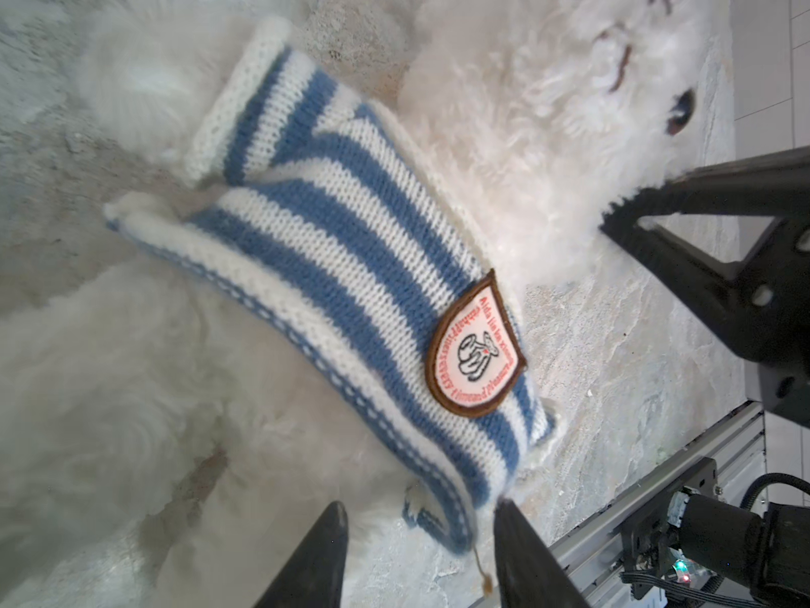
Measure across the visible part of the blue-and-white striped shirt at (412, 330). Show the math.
Real size: about 13.5 cm
Opposite edges: (201, 126), (532, 446)
Size in the image = sqrt((532 - 201)^2 + (446 - 126)^2) = 460 px
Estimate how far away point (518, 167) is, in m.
0.111
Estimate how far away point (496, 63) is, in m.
0.106
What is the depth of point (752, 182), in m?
0.111
